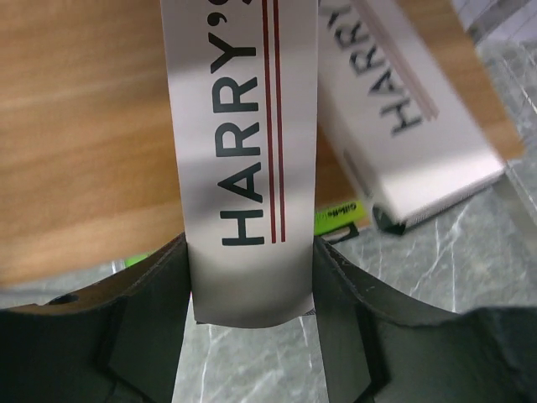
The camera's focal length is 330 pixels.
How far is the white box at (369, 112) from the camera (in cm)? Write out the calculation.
Actual size ~ 6.1 cm
Opposite edges: (327, 136), (441, 72)
Size in pixels = sqrt((441 - 327)**2 + (136 - 72)**2) = 131 px
Depth = focal length * actual size / size in pixels = 330 * 6.1 / 131 = 15.4 cm
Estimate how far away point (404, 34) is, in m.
0.16
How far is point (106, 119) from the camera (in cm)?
17.9
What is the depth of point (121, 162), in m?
0.17
